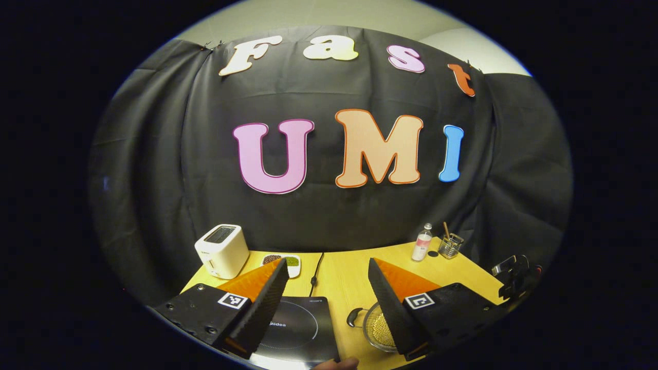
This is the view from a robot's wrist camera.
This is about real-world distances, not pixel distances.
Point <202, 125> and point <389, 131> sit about 75.1 centimetres from each other.
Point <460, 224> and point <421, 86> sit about 86.0 centimetres from each other.
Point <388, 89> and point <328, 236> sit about 70.9 centimetres from each other.
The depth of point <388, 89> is 49.2 centimetres.
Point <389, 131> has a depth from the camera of 53.4 centimetres.
